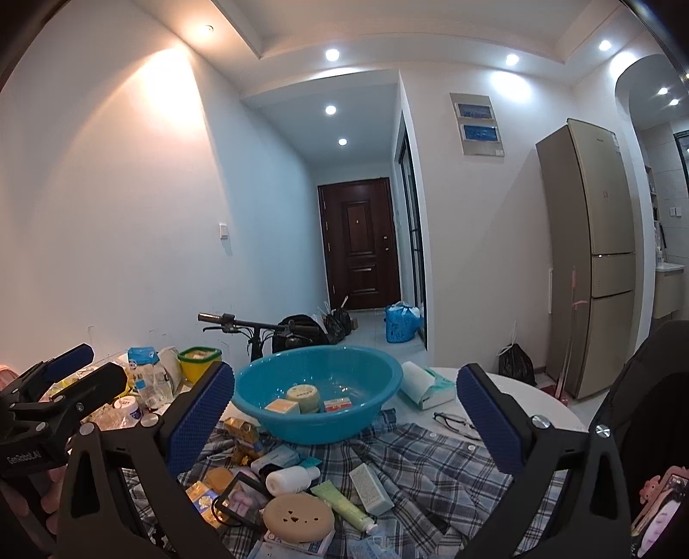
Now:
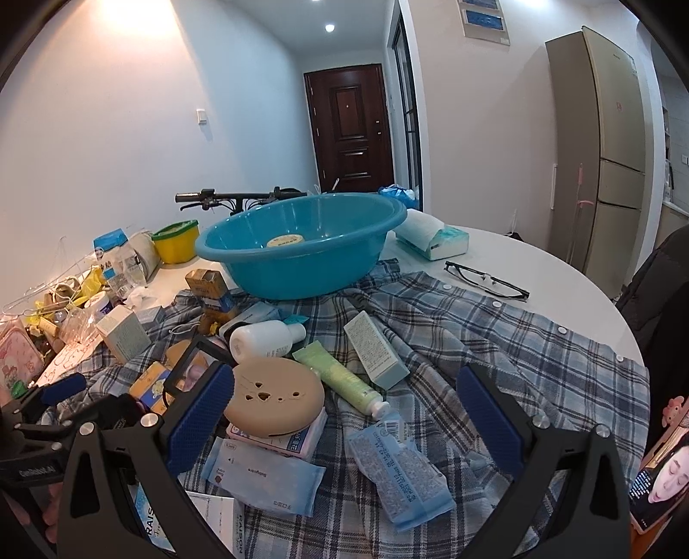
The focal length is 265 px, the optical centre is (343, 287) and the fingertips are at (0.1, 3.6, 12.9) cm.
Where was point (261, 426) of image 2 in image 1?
[292, 536]
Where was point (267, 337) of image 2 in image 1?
[294, 479]
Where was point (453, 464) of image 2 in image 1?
out of view
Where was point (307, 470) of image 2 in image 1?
out of view
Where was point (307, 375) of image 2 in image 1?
[322, 507]
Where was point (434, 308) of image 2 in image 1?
[420, 454]
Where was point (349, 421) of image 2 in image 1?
[350, 535]
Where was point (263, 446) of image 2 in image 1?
[291, 547]
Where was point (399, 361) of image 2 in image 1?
[387, 499]
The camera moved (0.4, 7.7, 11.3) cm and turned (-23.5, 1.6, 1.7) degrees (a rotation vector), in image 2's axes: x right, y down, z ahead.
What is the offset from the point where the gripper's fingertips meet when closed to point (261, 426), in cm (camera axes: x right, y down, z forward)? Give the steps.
Same point in image 1: (292, 536)
Lens distortion: too large to triangulate
Estimated depth ~ 15.2 cm
Right of the camera ~ -5.4 cm
Down from the camera ~ 9.2 cm
Offset = (right, down, depth) - fingertips = (-5.4, 9.2, 15.2) - (0.1, 3.6, 12.9) = (-5.5, 5.6, 2.3) cm
Between the fingers? no
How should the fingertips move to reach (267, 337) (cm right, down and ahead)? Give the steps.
Same point in image 1: (294, 479)
Lens distortion: too large to triangulate
Estimated depth ~ 23.4 cm
Right of the camera ~ -7.0 cm
Down from the camera ~ 4.6 cm
Offset = (right, down, depth) - fingertips = (-7.0, 4.6, 23.4) - (0.1, 3.6, 12.9) = (-7.1, 1.0, 10.5) cm
Between the fingers? no
